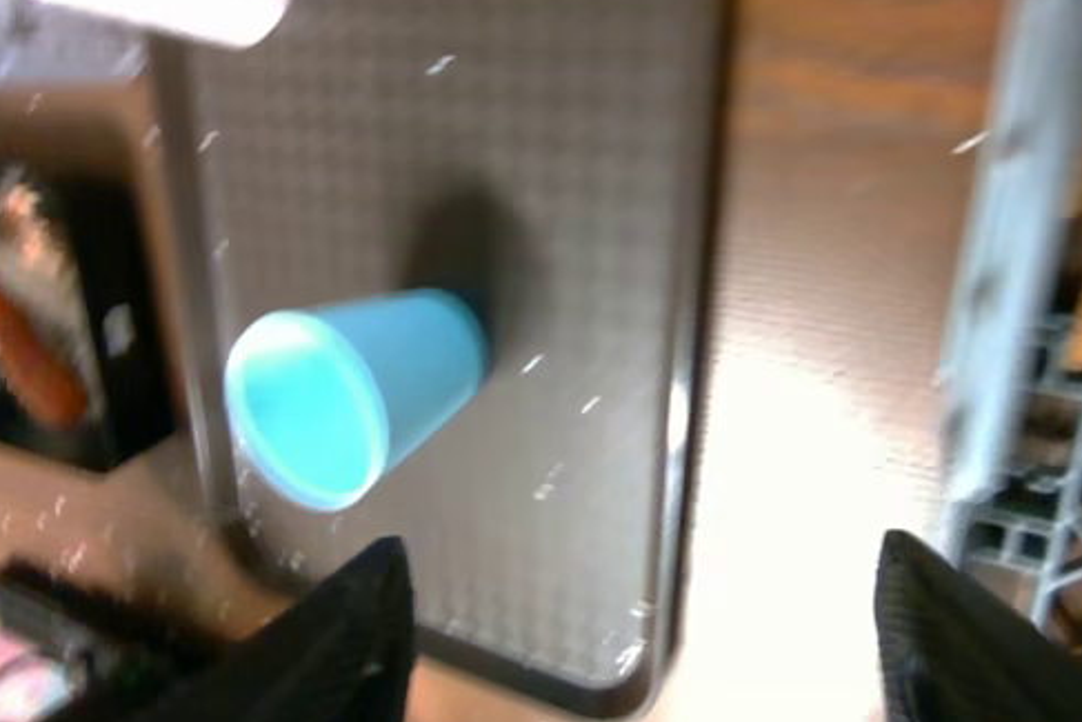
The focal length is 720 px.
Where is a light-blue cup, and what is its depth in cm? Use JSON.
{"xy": [323, 409], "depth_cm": 31.8}
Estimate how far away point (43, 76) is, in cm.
41.6
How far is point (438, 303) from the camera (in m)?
0.332
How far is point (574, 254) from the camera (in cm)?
30.9
